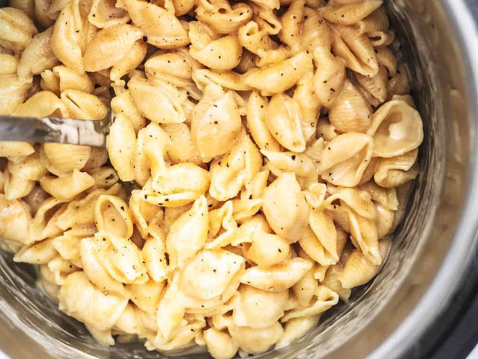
Measure the pasta shell seen at (215, 122) for me, longest side.
about 33 mm
Measure the width of the pasta shell seen at (215, 122) from the image.
about 22 mm
Range to the pasta shell seen at (215, 122)?
about 484 mm
